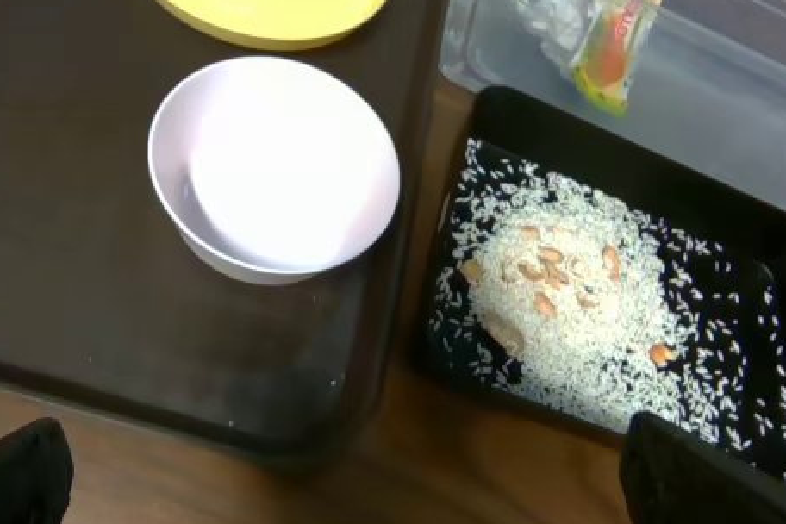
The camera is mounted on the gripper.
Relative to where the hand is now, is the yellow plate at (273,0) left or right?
Left
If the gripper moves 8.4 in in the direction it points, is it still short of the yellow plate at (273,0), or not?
Yes
